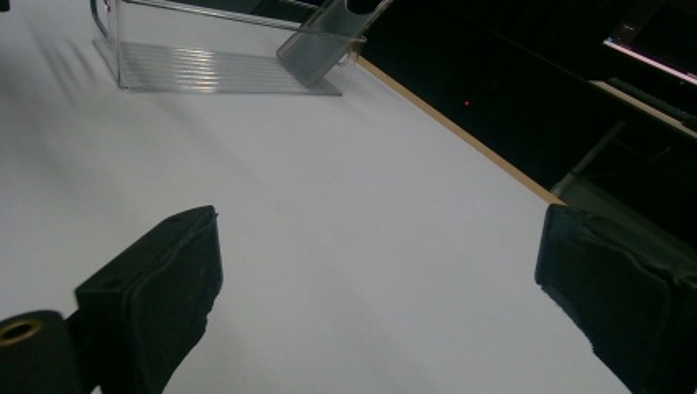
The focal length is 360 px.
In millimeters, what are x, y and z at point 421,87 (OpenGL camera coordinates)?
(333, 492, -1609)

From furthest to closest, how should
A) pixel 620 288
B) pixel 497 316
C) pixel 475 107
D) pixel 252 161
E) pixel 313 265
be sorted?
1. pixel 475 107
2. pixel 252 161
3. pixel 497 316
4. pixel 313 265
5. pixel 620 288

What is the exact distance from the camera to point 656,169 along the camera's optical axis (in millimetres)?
1472

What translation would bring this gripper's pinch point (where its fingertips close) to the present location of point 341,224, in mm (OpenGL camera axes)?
(-14, -14, -152)

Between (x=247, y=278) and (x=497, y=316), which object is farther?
(x=497, y=316)

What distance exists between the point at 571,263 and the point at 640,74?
1716mm

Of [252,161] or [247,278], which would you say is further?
[252,161]

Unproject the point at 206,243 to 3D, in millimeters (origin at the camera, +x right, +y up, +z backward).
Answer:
(-31, -10, -78)

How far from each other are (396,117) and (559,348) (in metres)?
0.315

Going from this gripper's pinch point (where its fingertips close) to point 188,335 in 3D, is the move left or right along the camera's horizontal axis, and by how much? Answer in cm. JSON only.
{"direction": "left", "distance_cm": 4.1}

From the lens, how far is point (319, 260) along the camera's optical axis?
0.230m

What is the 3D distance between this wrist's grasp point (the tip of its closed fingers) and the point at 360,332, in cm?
11.1

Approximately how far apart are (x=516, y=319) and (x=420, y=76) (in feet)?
4.879

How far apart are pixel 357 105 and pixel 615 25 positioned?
1.437 metres

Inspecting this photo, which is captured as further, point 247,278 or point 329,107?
point 329,107

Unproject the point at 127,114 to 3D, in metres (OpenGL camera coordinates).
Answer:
(-0.169, 0.064, -0.272)

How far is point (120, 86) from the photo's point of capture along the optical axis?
291 millimetres

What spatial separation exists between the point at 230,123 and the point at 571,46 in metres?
1.549

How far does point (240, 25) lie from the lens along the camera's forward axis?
321mm

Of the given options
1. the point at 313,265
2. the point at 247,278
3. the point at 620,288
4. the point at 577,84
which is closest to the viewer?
the point at 620,288

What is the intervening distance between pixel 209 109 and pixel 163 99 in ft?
0.123

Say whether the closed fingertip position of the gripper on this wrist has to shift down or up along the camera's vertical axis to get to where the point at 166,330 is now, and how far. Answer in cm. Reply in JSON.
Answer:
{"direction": "down", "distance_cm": 1.8}

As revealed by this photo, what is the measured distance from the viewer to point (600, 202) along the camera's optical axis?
151.8 cm

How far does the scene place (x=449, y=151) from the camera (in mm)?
443

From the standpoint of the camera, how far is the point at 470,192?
14.89 inches

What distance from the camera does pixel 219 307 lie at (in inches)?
7.12

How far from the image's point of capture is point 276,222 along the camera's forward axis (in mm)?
242
